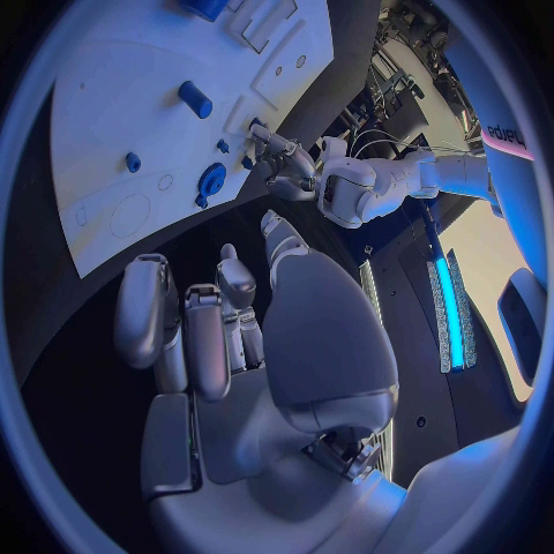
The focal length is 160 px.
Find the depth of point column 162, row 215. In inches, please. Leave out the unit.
8.5
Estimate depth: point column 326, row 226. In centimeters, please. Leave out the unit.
229.6
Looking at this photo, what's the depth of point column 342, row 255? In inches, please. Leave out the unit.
94.6
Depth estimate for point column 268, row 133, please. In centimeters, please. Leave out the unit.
22.0
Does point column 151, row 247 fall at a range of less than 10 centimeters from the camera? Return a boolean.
false
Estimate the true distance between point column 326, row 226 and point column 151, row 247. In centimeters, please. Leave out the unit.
237.5
